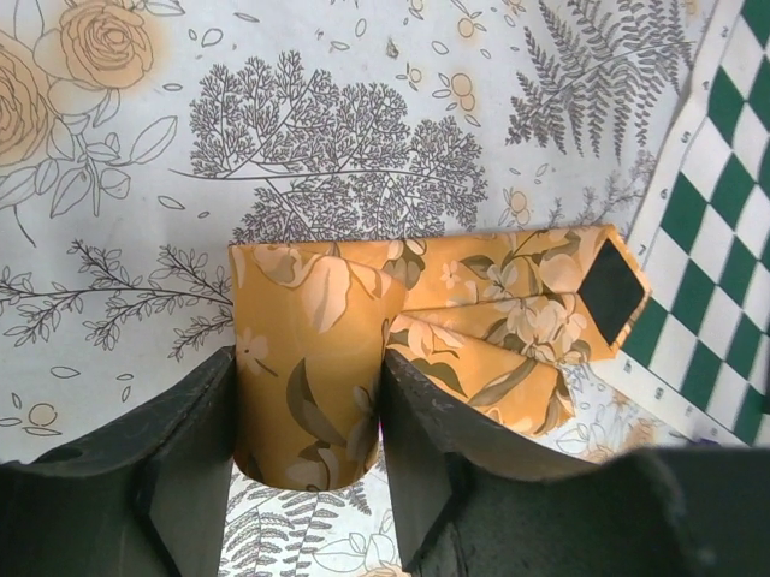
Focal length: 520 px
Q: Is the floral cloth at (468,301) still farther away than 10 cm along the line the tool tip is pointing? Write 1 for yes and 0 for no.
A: 0
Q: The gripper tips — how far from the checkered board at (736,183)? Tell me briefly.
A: That's about 33.3 cm.
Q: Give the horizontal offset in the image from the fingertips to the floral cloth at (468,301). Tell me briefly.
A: Maybe 6.8 cm right.
